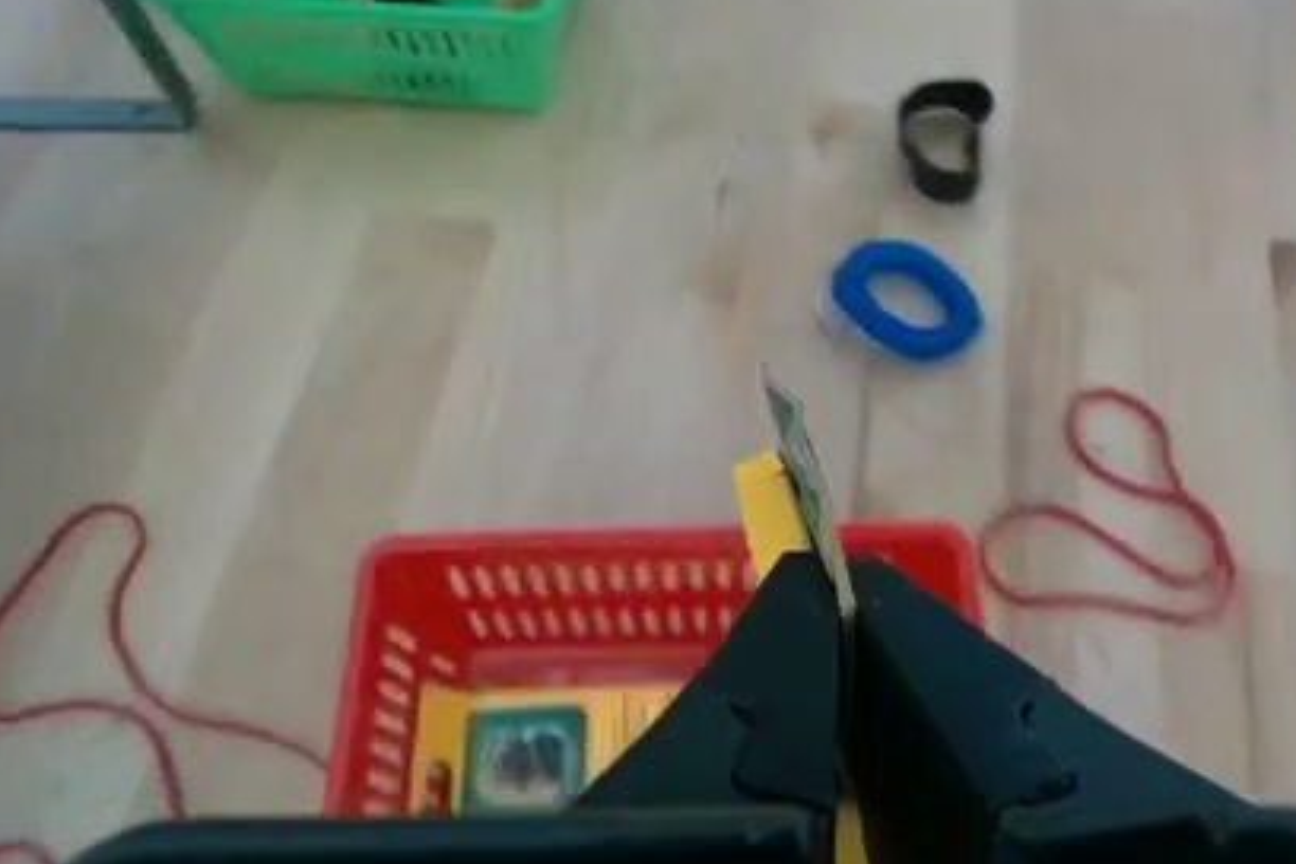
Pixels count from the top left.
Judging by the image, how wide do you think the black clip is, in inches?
1.2 inches.
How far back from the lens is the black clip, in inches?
15.7 inches.
